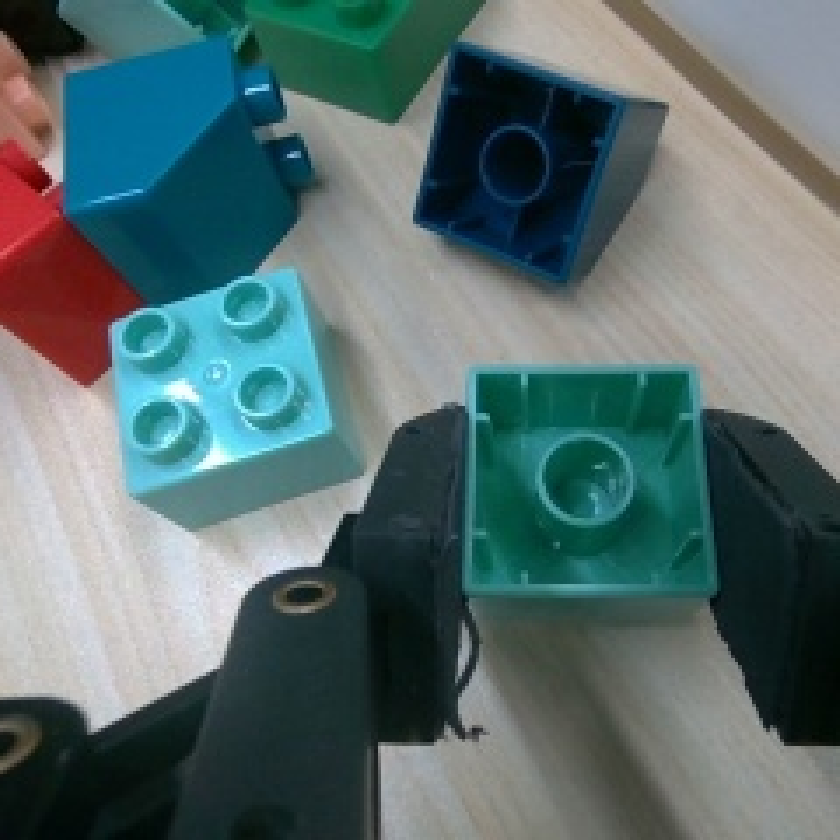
From this view, does the dark blue block located at (547, 141) appear narrower than 50 mm? Answer in JSON. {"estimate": true}
Which direction in the image, down or up, should the dark blue block located at (547, 141) be moved toward the green block located at (586, 474)? Answer in JSON. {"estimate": "down"}
Say right or left: which way should the dark blue block located at (547, 141) move to be centred horizontally in this photo? Answer in JSON. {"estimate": "left"}
answer left or right: which way must the green block located at (586, 474) move to be horizontally centred in the image? Answer in JSON. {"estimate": "left"}
